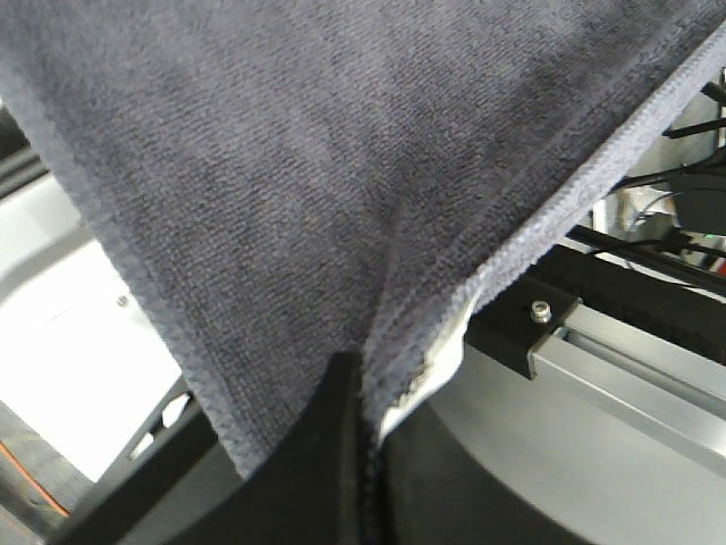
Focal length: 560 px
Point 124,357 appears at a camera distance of 465 millimeters.
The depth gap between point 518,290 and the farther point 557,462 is 58 millimeters.
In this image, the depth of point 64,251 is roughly 410 millimeters.
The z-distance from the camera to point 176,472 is 282 millimeters.
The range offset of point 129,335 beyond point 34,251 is 60 millimeters.
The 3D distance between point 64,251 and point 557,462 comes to 374 millimeters.
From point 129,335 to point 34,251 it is 101 millimeters.
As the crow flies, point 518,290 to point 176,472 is 204 millimeters.
